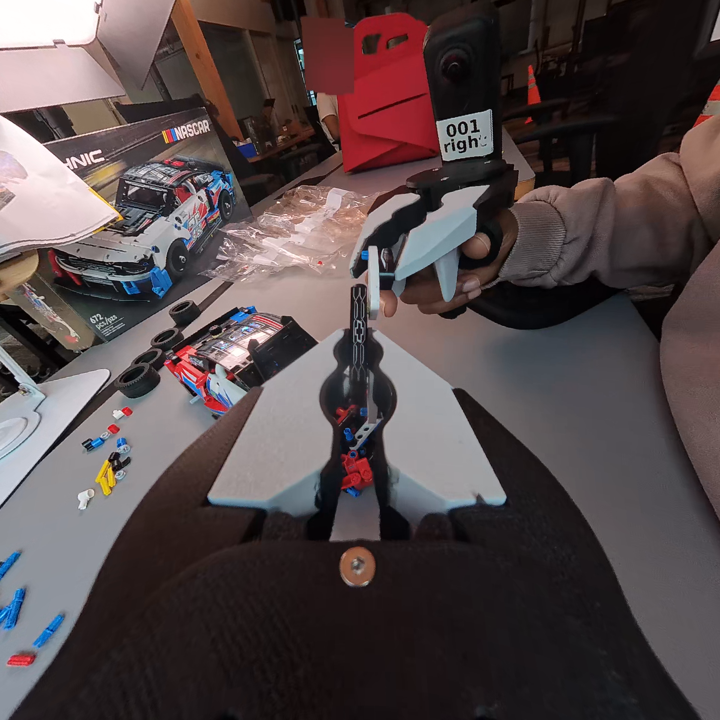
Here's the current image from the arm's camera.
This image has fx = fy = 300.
**Question:** For my depth test, please say which of the desk seen at 506,389 and the black stickered beam seen at 358,331 is the farther object.
**Answer:** The desk

**Question:** farther from camera: the small lego sub-assembly seen at 356,459 than the white curved panel seen at 372,280?
**Answer:** Yep

**Question:** what is distance of the surface at 446,455 to the camera
(in centimeters)
**Answer:** 7.4 cm

**Question:** What is the distance between the black stickered beam seen at 358,331 and the small lego sub-assembly seen at 356,459, measured point to point, in centimeters?
**Answer:** 11.5 cm

